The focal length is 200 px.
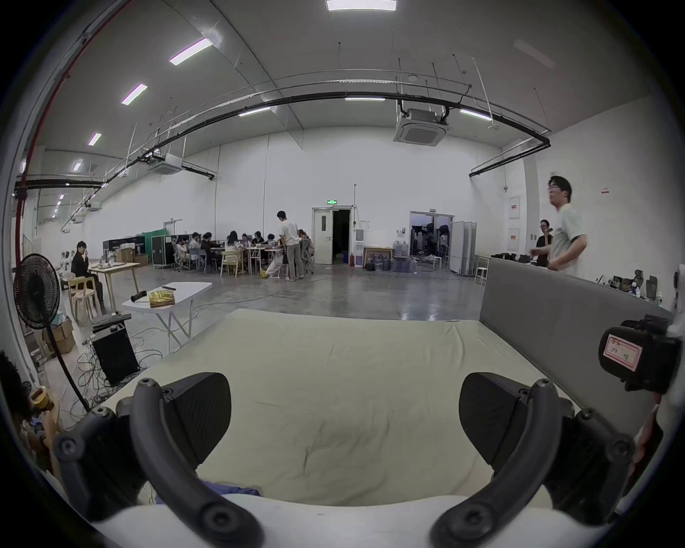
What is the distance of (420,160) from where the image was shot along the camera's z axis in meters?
6.028

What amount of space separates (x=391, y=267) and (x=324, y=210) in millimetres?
2933

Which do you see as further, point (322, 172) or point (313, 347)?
point (322, 172)

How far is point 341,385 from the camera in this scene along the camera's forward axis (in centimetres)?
75.2

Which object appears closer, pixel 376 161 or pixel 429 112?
pixel 429 112

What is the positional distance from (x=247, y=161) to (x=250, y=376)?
8.168 metres

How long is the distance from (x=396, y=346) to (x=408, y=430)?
0.569 metres

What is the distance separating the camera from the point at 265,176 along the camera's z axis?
21.535 feet

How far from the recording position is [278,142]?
6285 mm

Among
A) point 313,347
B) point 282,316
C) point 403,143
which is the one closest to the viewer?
point 313,347

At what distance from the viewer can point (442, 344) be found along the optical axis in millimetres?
1052

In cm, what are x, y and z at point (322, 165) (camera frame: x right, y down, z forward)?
(-70.8, -380.2, 636.0)

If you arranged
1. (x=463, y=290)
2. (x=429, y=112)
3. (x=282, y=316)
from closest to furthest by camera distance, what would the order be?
(x=282, y=316), (x=429, y=112), (x=463, y=290)

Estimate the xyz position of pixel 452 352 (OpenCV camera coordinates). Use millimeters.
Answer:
(607, 428, 962)

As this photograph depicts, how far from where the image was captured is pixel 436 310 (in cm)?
307.9

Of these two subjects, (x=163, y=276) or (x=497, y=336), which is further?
(x=163, y=276)

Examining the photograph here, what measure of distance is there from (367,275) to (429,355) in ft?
15.520

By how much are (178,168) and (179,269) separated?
10.804 ft

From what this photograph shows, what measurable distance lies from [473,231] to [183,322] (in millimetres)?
7407

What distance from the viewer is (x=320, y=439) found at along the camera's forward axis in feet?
1.599

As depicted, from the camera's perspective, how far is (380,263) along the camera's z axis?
246.94 inches

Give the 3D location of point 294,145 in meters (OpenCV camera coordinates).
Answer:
(-1.734, -4.688, 6.272)

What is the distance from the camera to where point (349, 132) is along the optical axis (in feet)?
19.807
